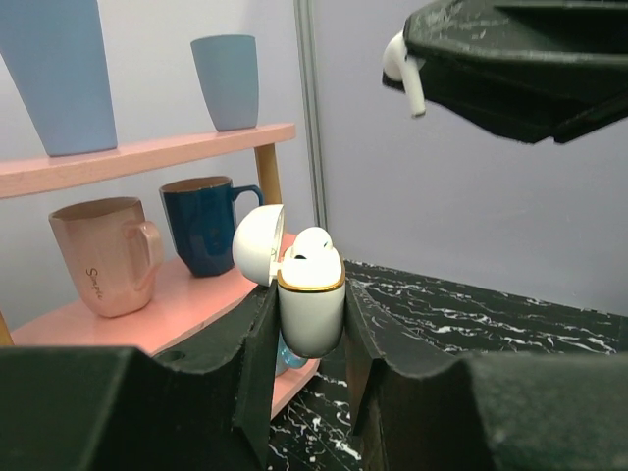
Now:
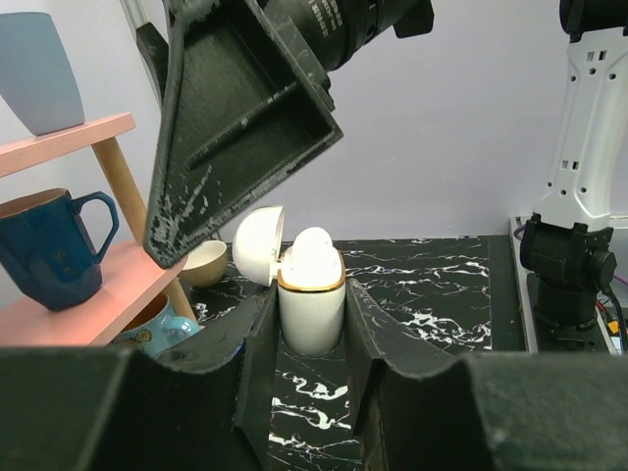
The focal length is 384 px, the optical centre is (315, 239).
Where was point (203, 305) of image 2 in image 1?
hidden
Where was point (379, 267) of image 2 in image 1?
[485, 317]
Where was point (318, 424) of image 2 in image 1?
hidden
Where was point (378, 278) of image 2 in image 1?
[482, 327]
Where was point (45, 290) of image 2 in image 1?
[194, 257]
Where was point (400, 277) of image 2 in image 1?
[507, 333]
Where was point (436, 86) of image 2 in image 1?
[592, 144]
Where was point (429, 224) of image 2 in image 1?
[550, 287]
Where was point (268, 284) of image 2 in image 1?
on the gripper
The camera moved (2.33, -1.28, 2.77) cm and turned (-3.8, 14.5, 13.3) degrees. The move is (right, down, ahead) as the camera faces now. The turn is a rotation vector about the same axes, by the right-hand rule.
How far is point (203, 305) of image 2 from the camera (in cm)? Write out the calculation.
Same point in image 1: hidden, so can't triangulate
Estimated depth ≈ 71.8 cm
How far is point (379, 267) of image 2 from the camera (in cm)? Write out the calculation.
Same point in image 1: (485, 317)
Lens distortion: small
With the camera's turn undone = (485, 317) rotated by (3.8, -14.5, -13.3) degrees = (387, 259)
Parallax in x = 387 - 379 = 8 px, too small to triangulate
Estimated depth ≈ 71.0 cm
